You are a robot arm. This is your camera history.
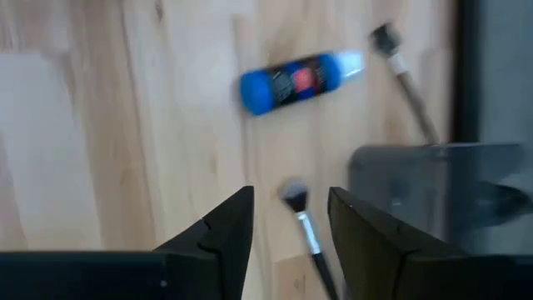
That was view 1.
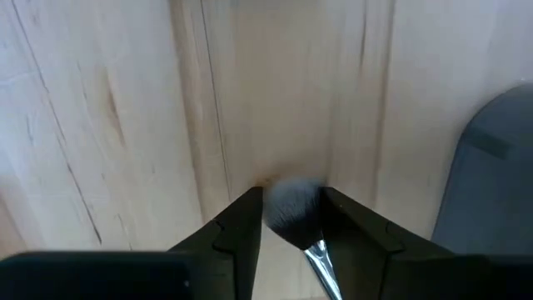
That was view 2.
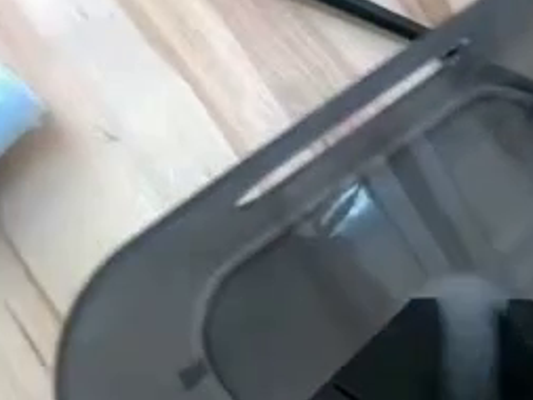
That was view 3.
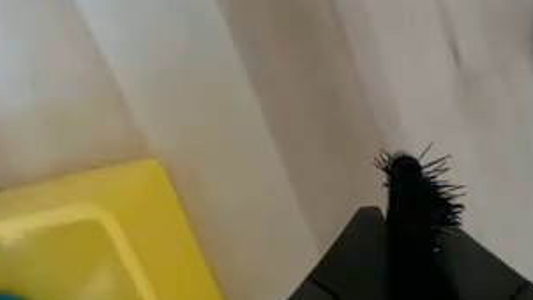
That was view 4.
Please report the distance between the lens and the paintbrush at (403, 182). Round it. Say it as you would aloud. Ten centimetres
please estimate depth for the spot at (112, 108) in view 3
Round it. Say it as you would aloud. Twenty centimetres
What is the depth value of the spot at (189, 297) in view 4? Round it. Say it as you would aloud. Twenty centimetres
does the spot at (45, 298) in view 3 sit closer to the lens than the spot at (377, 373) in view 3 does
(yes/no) No
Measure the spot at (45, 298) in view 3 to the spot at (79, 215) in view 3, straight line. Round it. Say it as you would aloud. Two centimetres
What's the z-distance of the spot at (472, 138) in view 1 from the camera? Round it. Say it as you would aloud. Thirty-one centimetres
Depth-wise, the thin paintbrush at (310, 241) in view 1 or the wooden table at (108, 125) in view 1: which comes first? The wooden table
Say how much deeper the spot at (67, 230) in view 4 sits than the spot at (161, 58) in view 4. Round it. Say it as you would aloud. Four centimetres
